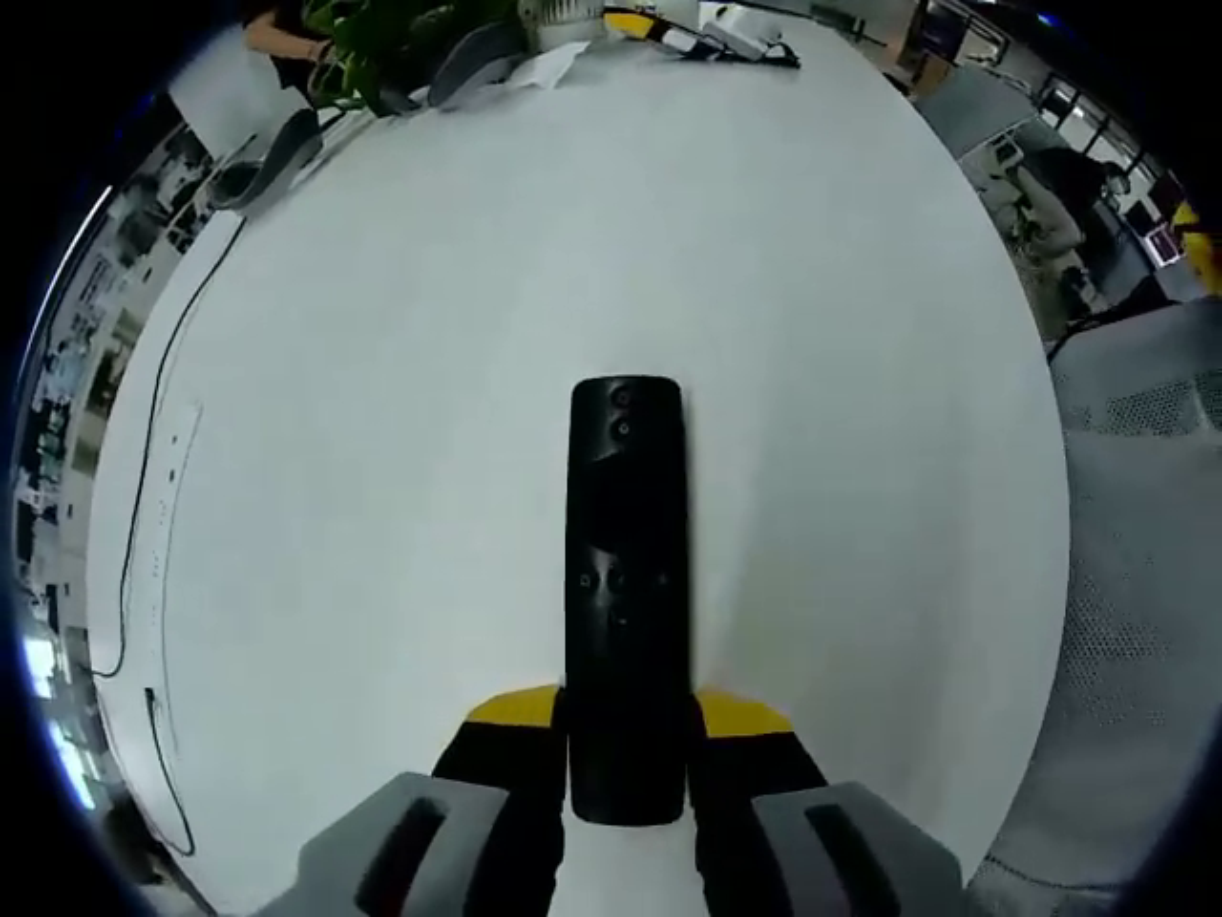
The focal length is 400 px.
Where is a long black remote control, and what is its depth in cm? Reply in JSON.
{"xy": [625, 530], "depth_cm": 11.4}
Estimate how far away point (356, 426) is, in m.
0.144
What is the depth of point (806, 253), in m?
0.156
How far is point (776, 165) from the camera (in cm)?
17.5
